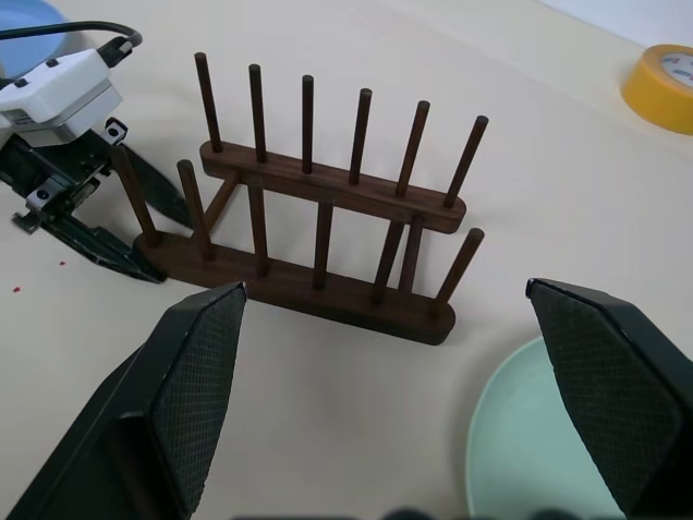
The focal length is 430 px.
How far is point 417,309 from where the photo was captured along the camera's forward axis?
0.256 m

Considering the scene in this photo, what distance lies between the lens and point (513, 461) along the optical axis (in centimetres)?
22.3

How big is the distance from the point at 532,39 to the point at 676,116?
0.588ft

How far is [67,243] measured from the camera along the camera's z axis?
25.6cm

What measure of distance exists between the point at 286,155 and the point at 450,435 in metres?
0.234

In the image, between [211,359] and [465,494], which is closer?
[211,359]

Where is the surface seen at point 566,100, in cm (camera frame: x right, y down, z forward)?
(22.1, -16.1, 43.2)

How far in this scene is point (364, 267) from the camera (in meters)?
0.293

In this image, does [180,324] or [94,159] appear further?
[94,159]

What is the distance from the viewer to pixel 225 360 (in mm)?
89

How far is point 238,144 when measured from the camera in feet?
1.073

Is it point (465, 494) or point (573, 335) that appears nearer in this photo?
point (573, 335)

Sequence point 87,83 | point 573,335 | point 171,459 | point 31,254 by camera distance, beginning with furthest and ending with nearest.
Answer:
point 31,254 → point 87,83 → point 573,335 → point 171,459

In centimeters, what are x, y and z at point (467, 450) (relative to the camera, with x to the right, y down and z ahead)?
(6.1, 9.6, 21.5)

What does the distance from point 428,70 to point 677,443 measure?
1.436 ft

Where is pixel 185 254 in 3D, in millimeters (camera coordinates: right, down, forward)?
(-100, -3, 266)

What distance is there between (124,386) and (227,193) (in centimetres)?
25.8

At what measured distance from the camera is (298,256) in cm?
29.5

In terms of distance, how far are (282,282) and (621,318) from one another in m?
0.203

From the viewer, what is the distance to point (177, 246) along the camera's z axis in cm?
27.0

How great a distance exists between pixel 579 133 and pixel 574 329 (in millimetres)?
383

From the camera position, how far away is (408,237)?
0.298 m

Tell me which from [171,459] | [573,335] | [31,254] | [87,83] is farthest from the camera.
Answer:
[31,254]
